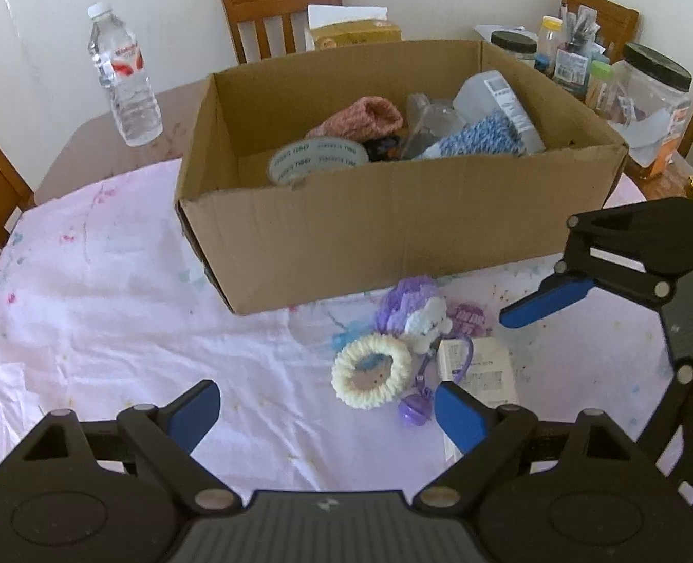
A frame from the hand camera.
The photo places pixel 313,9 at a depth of 50 centimeters.
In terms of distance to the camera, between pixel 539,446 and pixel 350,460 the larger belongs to pixel 350,460.
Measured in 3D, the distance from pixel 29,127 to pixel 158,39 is 66 centimeters.
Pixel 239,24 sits 102 centimeters from the camera.
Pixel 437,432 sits 20 centimeters from the camera.
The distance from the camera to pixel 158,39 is 99 centimeters.
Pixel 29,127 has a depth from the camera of 103 centimeters.
